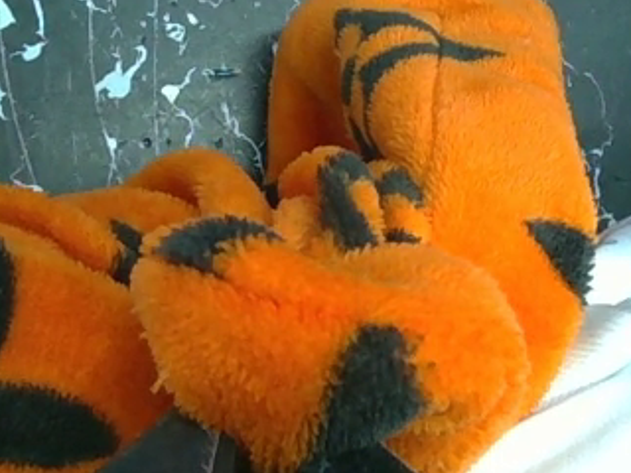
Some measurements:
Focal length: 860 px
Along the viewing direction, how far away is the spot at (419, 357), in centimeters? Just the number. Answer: 10.1
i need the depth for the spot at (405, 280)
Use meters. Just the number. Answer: 0.109
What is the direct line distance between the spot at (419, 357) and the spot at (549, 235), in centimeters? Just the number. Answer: 6.0
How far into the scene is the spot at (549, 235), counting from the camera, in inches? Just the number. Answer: 6.0
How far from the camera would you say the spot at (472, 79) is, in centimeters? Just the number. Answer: 18.2
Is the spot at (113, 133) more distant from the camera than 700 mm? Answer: No.
